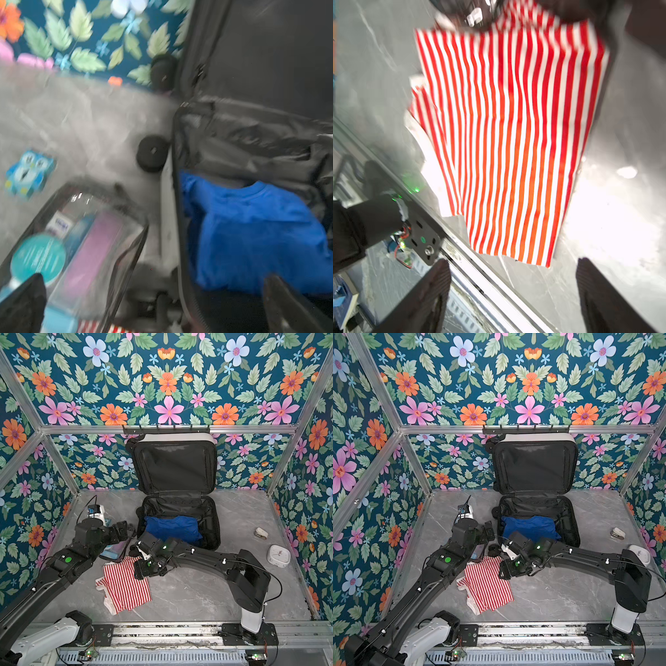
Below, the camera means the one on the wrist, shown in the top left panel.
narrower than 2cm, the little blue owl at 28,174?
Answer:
no
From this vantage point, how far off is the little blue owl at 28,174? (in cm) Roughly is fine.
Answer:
35cm
